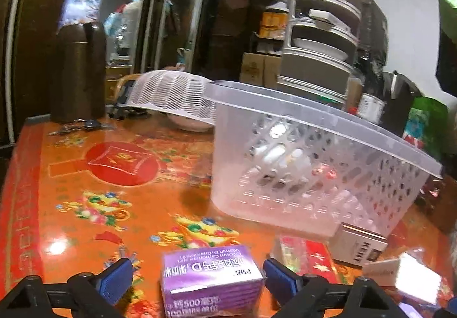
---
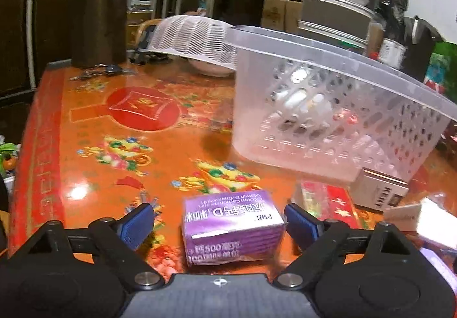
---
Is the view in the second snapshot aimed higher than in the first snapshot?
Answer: No.
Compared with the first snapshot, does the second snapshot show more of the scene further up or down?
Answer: Down.
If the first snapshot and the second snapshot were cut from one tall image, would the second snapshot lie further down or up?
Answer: Down.
